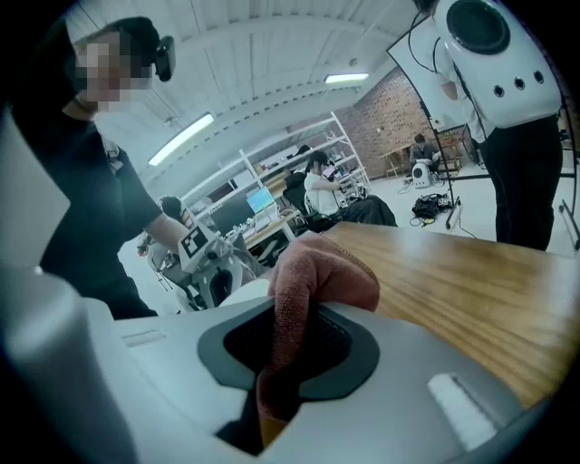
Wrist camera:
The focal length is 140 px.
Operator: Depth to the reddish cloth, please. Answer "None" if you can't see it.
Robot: I'd say 0.09 m.
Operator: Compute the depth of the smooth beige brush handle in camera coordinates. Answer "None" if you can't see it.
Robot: None
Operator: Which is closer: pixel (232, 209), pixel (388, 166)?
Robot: Pixel (232, 209) is closer.
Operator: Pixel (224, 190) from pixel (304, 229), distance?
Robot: approx 3.67 m
